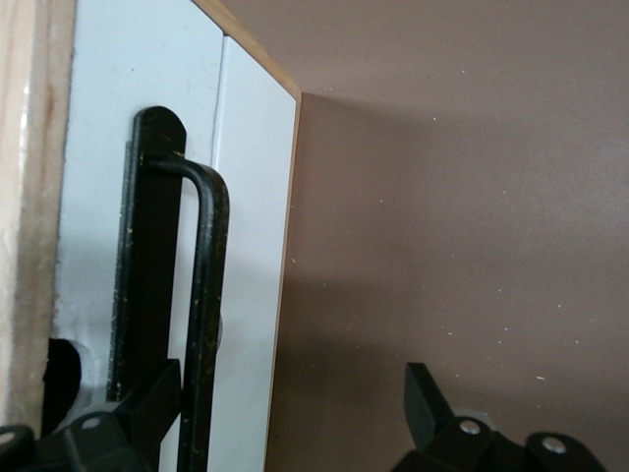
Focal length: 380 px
Teleop question: on the wrist feed, do I drive up or down to aim at the handle @ (206, 294)?
up
gripper has to go left to reach the handle @ (206, 294)? True or false?
True
What is the distance between the camera and the handle @ (206, 294) (centimeters)? Number only.
14
